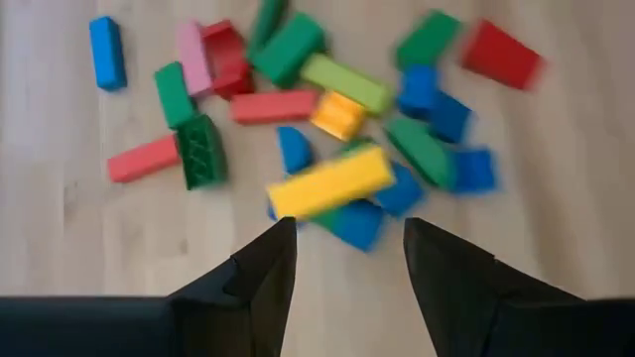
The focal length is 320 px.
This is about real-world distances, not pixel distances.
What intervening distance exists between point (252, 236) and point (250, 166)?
63 millimetres

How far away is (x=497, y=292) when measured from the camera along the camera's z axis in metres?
0.06

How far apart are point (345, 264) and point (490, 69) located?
19.0 centimetres

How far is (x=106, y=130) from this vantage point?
33.0 cm

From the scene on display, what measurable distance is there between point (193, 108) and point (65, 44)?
0.20 m

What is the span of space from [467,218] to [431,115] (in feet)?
0.28

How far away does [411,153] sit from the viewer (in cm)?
23.1

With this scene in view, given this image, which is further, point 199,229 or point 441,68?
point 199,229

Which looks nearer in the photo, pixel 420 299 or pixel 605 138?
pixel 420 299

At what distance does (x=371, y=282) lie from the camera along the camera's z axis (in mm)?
256

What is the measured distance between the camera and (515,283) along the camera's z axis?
64mm

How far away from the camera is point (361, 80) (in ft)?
0.86

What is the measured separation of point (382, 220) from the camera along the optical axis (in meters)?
0.25

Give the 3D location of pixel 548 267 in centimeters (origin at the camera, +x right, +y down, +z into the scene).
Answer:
(16.6, 6.2, 23.1)

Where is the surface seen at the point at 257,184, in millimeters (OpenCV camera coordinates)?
(-56, 3, 287)

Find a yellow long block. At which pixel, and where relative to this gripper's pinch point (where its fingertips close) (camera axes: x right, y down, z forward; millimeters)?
[332, 180], offset (-1, -20, 127)

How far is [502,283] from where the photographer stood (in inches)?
2.50

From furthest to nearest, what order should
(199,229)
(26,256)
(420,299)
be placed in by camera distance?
1. (26,256)
2. (199,229)
3. (420,299)
